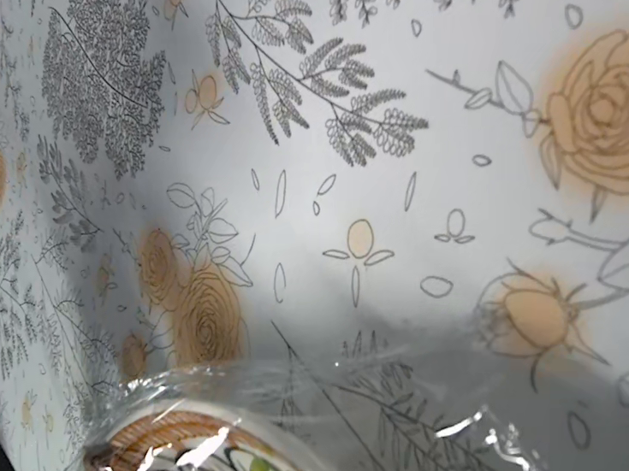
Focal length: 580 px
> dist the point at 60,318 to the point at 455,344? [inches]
about 9.6 inches
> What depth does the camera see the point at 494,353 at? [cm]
about 11.9 centimetres
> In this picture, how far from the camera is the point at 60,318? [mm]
about 302 millimetres
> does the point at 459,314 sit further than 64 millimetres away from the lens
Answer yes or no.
yes
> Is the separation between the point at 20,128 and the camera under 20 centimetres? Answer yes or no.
no
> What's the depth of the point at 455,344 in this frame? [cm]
about 12.6 centimetres
